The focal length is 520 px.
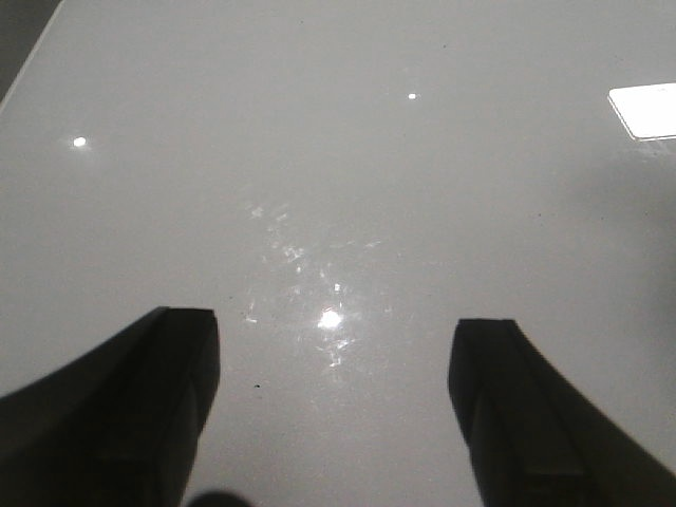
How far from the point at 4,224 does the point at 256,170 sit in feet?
0.702

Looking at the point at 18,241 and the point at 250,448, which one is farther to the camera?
the point at 18,241

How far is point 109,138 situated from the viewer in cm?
50.0

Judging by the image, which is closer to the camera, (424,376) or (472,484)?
(472,484)

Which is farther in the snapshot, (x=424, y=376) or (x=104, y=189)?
(x=104, y=189)

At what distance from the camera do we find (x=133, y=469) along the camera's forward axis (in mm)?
71

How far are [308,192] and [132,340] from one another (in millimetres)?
336

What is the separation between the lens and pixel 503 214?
391mm

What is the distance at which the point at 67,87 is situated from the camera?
566 millimetres

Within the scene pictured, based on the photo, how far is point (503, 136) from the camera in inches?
17.57

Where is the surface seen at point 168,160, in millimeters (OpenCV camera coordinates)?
(-155, -64, 471)

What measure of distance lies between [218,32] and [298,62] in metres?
0.127

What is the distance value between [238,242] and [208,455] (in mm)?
157

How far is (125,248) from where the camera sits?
40.7 cm

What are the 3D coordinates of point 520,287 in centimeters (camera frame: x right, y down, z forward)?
(12.2, 3.9, 35.0)

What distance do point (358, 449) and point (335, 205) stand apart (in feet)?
0.618

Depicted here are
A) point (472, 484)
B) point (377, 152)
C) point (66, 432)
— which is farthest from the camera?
point (377, 152)

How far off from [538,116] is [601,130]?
52mm

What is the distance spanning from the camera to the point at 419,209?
40.3 centimetres

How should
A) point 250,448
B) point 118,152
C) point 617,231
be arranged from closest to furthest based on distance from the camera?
1. point 250,448
2. point 617,231
3. point 118,152

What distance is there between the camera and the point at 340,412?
307 mm

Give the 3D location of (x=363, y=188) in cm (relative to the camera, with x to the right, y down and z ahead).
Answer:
(2.0, -3.4, 42.4)

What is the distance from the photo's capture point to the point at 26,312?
37.8 centimetres
